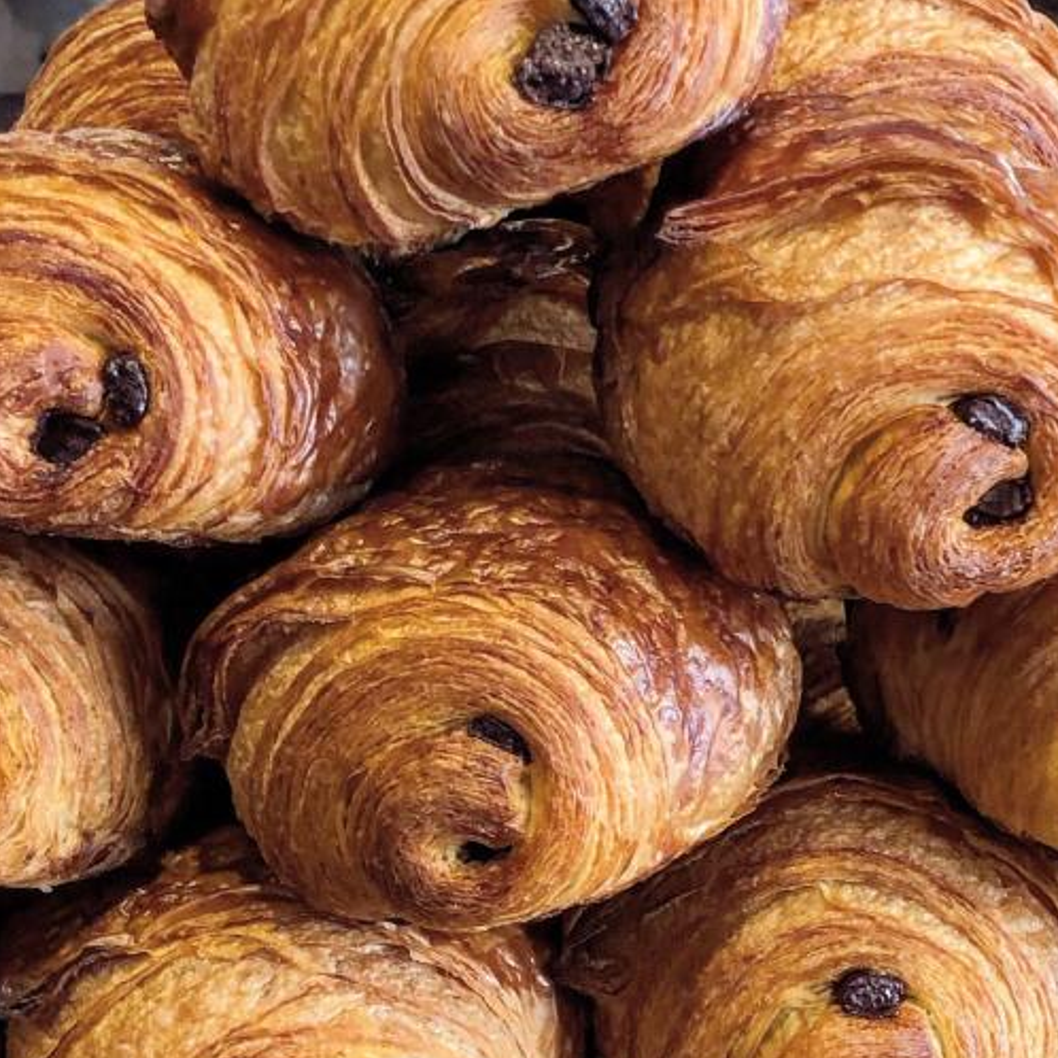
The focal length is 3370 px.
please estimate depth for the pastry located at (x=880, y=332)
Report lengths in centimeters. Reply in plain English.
I'd say 49.1cm.

